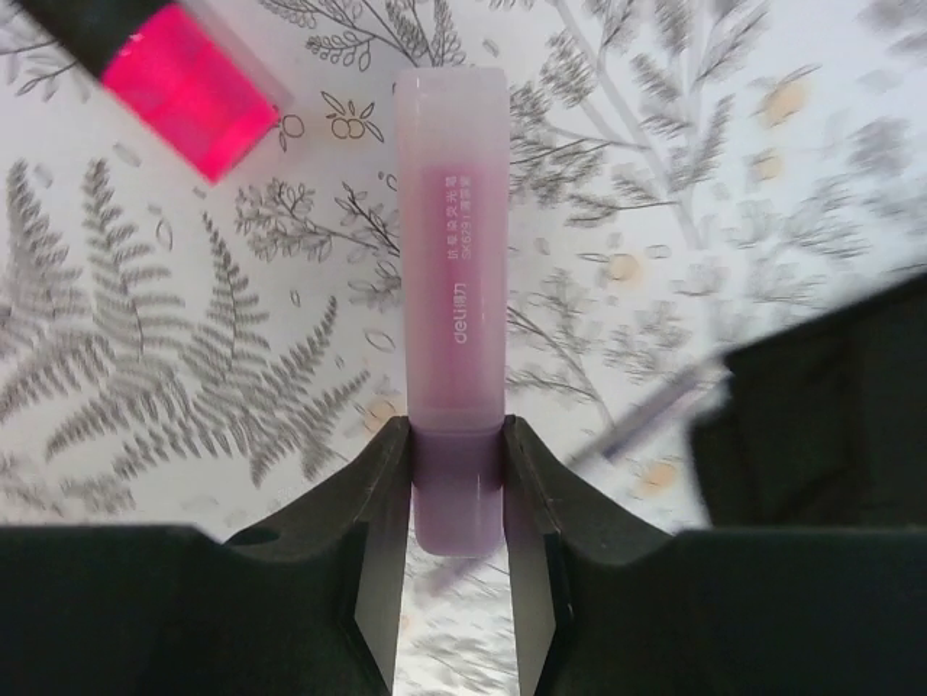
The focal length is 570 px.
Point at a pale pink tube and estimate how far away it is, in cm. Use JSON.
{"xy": [452, 109], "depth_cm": 11.0}
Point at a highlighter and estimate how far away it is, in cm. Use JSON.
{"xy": [147, 50], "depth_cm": 12.6}
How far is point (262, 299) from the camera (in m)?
0.174
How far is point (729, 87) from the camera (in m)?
0.165
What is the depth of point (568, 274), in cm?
18.5
